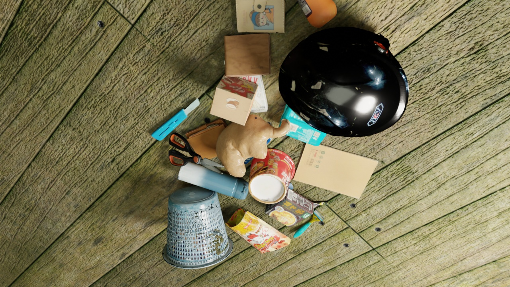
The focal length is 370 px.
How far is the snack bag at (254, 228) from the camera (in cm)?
123.2
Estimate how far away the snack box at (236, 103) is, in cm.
91.7
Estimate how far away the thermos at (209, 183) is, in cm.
113.3
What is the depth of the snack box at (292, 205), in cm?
112.6
